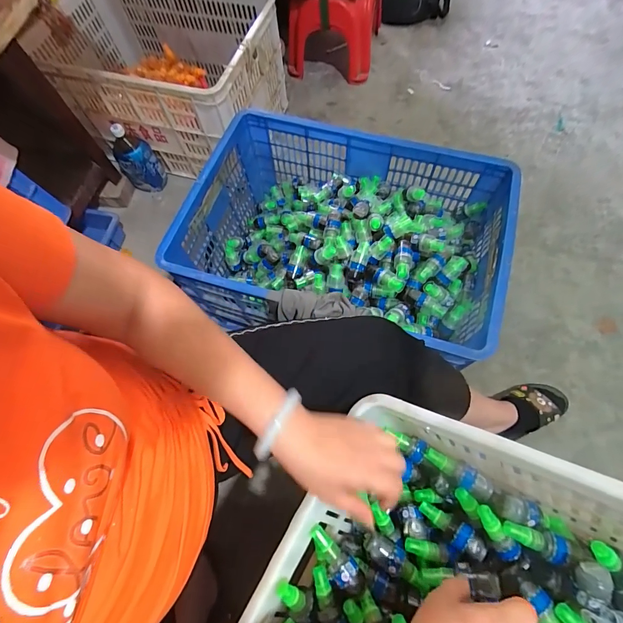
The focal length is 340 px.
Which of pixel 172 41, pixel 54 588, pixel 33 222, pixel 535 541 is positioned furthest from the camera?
pixel 172 41

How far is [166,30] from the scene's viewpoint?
1.064m

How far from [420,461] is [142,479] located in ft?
1.069

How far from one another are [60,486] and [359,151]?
2.500 feet

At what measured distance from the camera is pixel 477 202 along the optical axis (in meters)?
0.764

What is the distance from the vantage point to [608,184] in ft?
3.308

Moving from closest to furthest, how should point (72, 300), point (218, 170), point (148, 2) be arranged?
point (72, 300) → point (218, 170) → point (148, 2)

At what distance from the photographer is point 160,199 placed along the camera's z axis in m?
1.084

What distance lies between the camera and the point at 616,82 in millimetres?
1259

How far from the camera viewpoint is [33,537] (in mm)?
185

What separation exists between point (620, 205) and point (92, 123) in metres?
1.571

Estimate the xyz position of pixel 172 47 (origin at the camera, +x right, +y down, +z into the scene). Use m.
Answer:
(-0.453, -0.864, 1.114)

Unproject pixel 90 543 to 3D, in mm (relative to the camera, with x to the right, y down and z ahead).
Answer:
(-135, 142, 209)

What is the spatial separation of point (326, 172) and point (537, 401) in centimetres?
70.8

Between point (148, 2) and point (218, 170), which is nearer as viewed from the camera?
point (218, 170)

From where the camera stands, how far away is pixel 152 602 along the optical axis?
0.305 m

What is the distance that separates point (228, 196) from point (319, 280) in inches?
14.13

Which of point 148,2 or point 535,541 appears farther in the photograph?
point 148,2

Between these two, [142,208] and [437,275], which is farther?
[142,208]

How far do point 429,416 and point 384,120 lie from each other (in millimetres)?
1140

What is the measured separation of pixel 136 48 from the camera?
1156 millimetres

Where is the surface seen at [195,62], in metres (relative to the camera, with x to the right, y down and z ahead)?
(-0.394, -0.843, 1.154)

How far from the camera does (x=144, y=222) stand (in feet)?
3.559
